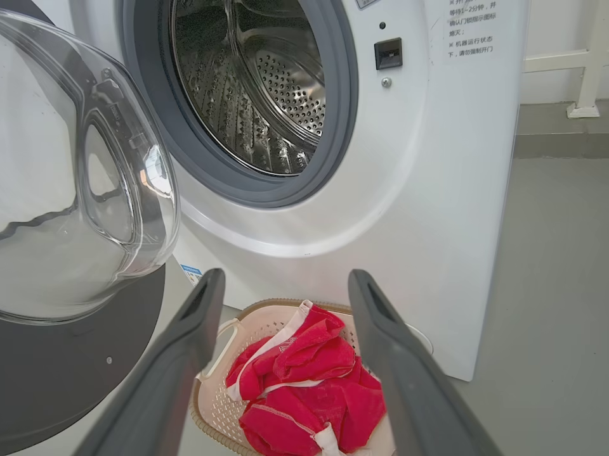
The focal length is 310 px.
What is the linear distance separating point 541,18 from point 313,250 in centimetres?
94.9

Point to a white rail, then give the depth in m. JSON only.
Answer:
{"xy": [594, 64], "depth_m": 0.813}

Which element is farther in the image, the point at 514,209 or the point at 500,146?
the point at 514,209

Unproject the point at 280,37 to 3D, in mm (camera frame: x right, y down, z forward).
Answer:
(-50, -395, 635)

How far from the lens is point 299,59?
64.4 centimetres

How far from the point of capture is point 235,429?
436 millimetres

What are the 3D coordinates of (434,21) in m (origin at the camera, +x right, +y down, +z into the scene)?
(0.091, -0.144, 0.222)

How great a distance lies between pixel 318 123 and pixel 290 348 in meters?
0.479

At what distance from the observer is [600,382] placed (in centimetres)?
44.4

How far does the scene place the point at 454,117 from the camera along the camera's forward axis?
0.834ft

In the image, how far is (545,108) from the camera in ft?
3.141

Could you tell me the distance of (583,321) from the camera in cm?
52.2

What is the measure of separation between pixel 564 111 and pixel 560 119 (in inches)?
2.01

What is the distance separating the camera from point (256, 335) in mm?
520

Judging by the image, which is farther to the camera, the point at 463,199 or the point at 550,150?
the point at 550,150

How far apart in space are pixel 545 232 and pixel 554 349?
0.292 m

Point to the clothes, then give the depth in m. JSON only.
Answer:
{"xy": [308, 379], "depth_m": 0.424}

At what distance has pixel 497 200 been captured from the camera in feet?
0.920

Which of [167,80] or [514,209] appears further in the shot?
[514,209]
